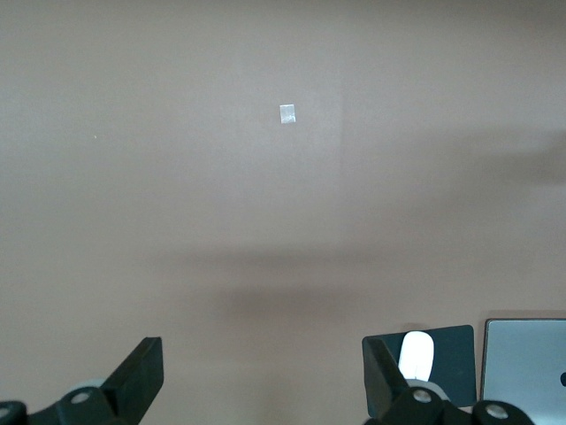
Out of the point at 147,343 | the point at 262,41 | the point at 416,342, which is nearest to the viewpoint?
the point at 147,343

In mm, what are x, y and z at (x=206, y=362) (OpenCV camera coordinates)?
(-147, 270, 631)

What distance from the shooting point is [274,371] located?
0.635 metres

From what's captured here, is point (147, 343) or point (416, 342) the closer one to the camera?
point (147, 343)

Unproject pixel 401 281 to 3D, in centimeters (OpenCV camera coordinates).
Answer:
(20.9, 11.6, 61.5)

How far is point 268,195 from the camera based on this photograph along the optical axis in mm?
594

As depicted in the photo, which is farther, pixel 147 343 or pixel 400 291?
pixel 400 291

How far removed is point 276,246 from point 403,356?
0.305 meters

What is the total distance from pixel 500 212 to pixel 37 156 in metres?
0.810

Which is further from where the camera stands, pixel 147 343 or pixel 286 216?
pixel 286 216

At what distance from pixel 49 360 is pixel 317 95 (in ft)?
2.235

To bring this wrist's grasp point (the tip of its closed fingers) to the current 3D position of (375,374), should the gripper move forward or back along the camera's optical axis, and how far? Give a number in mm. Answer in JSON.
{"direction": "back", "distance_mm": 33}

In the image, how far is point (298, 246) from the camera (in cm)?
60.6

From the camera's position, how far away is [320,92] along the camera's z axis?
1.879ft

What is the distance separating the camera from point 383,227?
603 mm

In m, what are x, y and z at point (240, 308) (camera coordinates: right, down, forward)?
(-0.081, 0.166, 0.619)

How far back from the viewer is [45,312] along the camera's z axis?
0.617 m

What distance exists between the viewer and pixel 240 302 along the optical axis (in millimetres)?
617

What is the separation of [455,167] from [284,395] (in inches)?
20.36

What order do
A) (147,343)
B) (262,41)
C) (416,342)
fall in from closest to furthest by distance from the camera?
1. (147,343)
2. (262,41)
3. (416,342)

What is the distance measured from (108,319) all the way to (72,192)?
235 millimetres

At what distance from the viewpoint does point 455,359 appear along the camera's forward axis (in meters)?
0.629

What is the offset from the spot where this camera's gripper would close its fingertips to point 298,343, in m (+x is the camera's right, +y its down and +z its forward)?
(0.034, 0.172, 0.464)

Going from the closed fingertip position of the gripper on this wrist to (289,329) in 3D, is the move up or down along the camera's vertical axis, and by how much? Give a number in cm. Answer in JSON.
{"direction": "down", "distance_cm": 14.4}

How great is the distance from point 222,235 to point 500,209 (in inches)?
19.40

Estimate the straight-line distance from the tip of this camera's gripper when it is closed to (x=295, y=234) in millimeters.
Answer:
440

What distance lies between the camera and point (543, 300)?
62.1 cm
